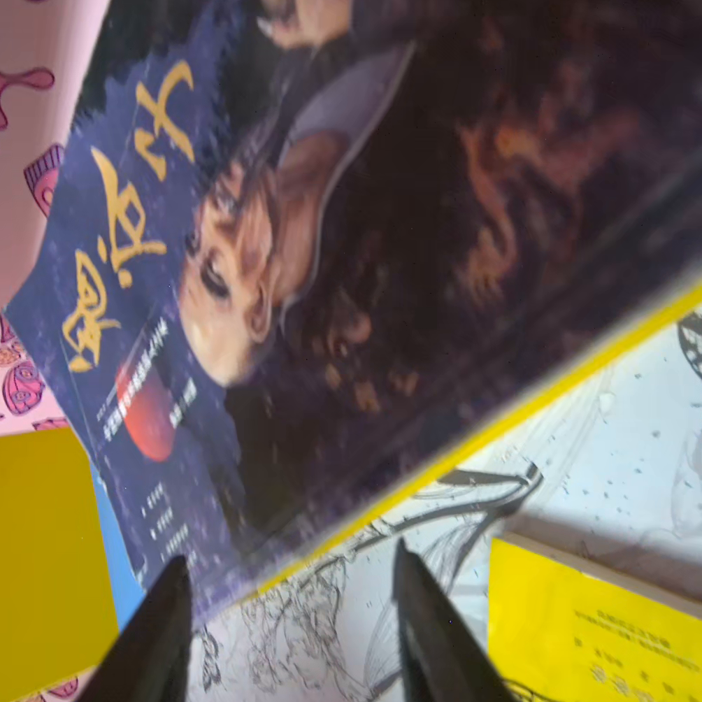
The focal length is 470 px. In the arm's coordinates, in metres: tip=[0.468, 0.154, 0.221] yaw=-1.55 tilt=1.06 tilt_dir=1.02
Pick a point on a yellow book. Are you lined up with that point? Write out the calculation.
Yellow book: at (626, 663)
Where the gripper would land if lowered vertically: (669, 438)
Gap right in the picture: about -0.011 m
Gap up in the picture: about -0.092 m
Picture right, in the arm's axes = (cos(yaw), sin(yaw)) = (cos(-1.55), sin(-1.55)) = (0.021, -1.000)
Picture up, in the arm's axes = (-sin(yaw), cos(yaw)) = (1.000, 0.021)
Move = gap right * picture right + gap up * picture up = -0.011 * (0.021, -1.000) + (-0.092) * (1.000, 0.021) = (-0.092, 0.009) m
New position = tip + move = (0.468, 0.154) + (-0.092, 0.009) = (0.376, 0.163) m
Distance to move = sqrt((-0.092)^2 + 0.009^2) = 0.092 m
Lined up (within 0.02 m)? 0.092 >= 0.02, so no
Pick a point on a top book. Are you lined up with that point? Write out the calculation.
Top book: at (254, 261)
Where the gripper would land if lowered vertically: (669, 438)
Gap right in the picture: about -0.025 m
Gap up in the picture: about 0.064 m
Picture right, in the arm's axes = (cos(yaw), sin(yaw)) = (cos(-1.55), sin(-1.55)) = (0.021, -1.000)
Picture up, in the arm's axes = (-sin(yaw), cos(yaw)) = (1.000, 0.021)
Move = gap right * picture right + gap up * picture up = -0.025 * (0.021, -1.000) + 0.064 * (1.000, 0.021) = (0.063, 0.026) m
New position = tip + move = (0.468, 0.154) + (0.063, 0.026) = (0.531, 0.180) m
Distance to move = sqrt(0.063^2 + 0.026^2) = 0.068 m
Lined up (within 0.02 m)? 0.068 >= 0.02, so no
